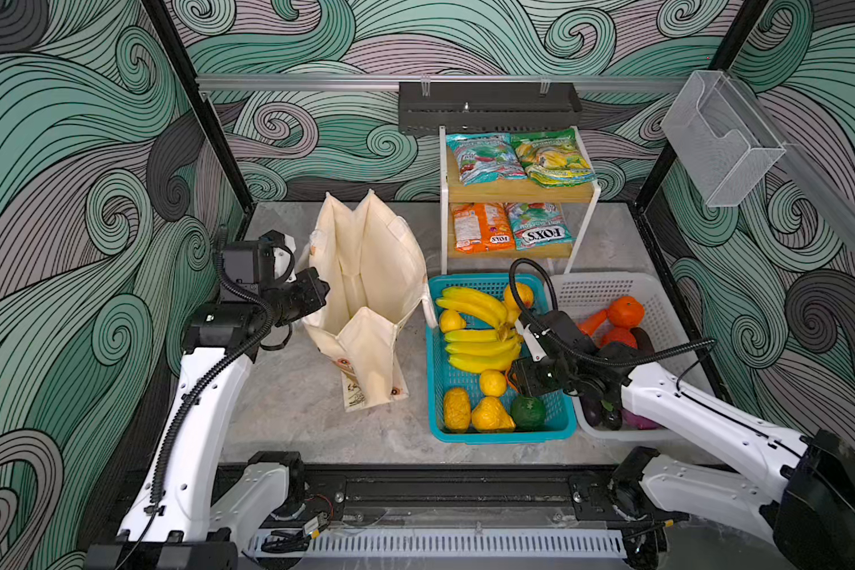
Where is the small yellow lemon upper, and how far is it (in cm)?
(450, 321), 93.3 cm
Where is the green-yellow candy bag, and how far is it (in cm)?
(551, 160), 79.3 cm
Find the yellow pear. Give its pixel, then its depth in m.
(490, 416), 0.786 m
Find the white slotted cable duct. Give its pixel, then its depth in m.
(574, 541), 0.715 m
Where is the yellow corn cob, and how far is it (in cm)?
(457, 408), 80.8 cm
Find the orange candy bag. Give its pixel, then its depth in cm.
(478, 227), 93.3 cm
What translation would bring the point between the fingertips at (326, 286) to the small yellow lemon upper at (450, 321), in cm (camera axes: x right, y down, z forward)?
23.4, 9.9, 18.1
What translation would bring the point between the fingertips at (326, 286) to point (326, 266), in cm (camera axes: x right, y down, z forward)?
-0.5, -3.6, 2.2
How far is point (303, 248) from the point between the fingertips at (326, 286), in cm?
8.2
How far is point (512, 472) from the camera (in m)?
0.793
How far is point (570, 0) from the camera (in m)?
0.848
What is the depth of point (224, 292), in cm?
53.9
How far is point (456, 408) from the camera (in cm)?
80.9
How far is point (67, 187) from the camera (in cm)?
65.2
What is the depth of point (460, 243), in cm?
91.4
